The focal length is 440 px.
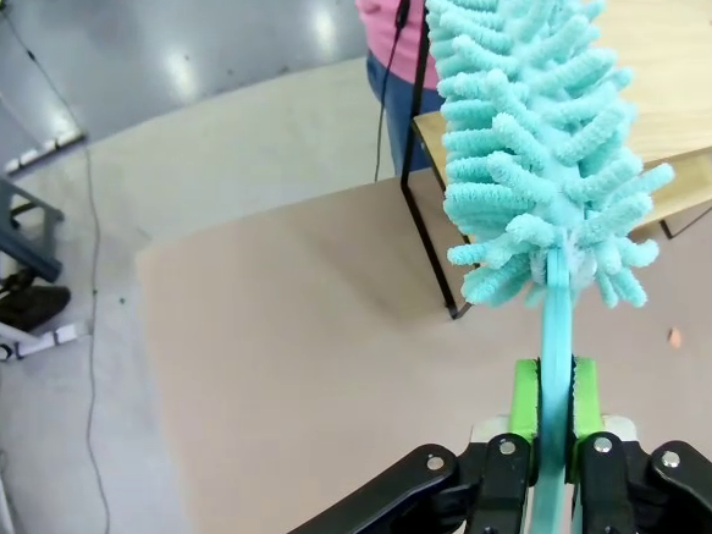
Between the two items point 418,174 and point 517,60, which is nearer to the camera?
point 517,60

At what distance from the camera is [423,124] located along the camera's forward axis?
16.60 inches

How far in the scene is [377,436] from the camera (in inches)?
19.93

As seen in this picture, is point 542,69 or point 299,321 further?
point 299,321

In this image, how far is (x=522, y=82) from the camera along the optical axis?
14.9 centimetres

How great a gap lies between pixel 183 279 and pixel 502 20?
1.581 ft

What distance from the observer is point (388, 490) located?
0.311 feet

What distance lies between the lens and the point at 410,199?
64.6cm

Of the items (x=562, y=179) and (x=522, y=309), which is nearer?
(x=562, y=179)

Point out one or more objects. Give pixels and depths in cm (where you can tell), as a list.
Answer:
- shelf [677, 80]
- duster [534, 128]: 14.1 cm

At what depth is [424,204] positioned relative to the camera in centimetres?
65.2

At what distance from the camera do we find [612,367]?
24.42 inches

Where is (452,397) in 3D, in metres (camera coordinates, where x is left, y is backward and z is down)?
(-0.125, -0.546, 0.170)

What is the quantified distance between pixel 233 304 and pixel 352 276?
15.9cm

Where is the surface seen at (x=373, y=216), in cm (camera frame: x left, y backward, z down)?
(-2.4, -62.8, -7.2)

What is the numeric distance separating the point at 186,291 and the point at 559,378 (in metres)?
0.485

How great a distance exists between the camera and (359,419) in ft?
1.673

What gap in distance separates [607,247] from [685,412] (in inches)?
29.62
